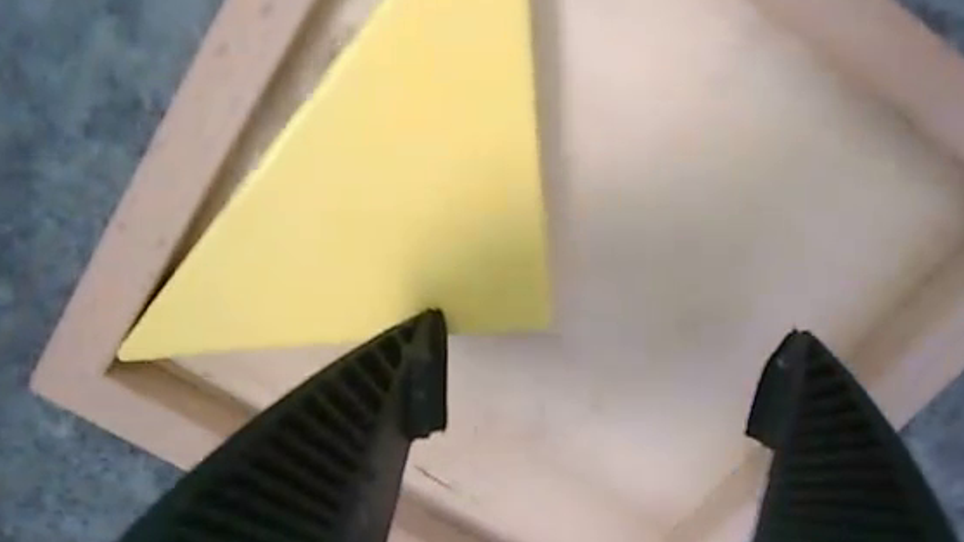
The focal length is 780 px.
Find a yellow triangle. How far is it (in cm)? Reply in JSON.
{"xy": [393, 203], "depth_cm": 11.4}
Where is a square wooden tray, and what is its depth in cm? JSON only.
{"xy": [774, 158], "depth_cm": 12.0}
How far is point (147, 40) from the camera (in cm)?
11.5
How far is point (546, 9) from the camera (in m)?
0.111
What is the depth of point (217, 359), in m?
0.134
